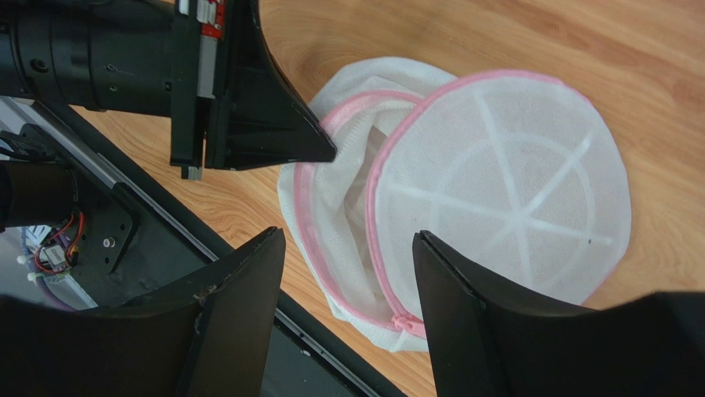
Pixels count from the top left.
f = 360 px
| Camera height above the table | 25.8 cm. |
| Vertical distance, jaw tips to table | 11.8 cm. |
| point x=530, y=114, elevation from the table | 4.7 cm. |
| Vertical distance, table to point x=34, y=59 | 16.5 cm. |
